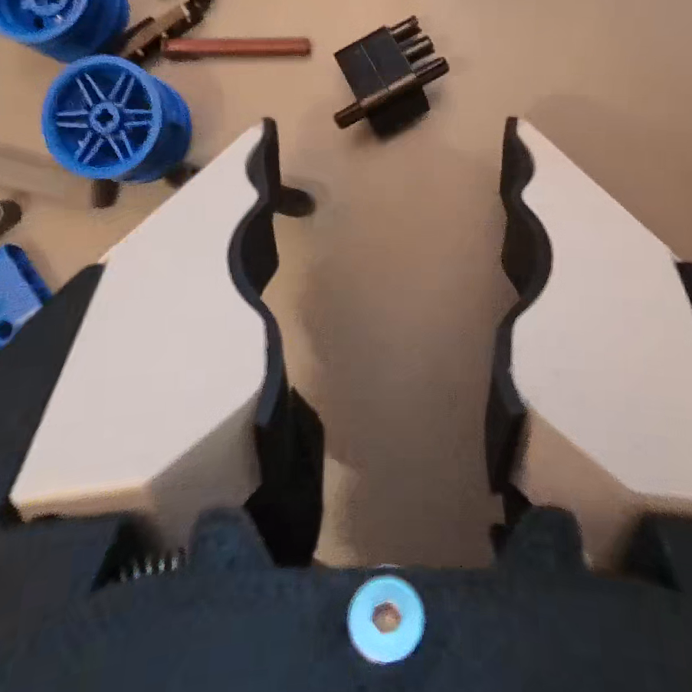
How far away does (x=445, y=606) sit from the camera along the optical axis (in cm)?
5.6

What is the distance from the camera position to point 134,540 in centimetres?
7.0

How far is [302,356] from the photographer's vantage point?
0.172 metres

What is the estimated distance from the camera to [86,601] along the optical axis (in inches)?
2.33

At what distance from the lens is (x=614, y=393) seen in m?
0.073

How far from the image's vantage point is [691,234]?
0.152 meters

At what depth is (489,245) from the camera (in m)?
0.159
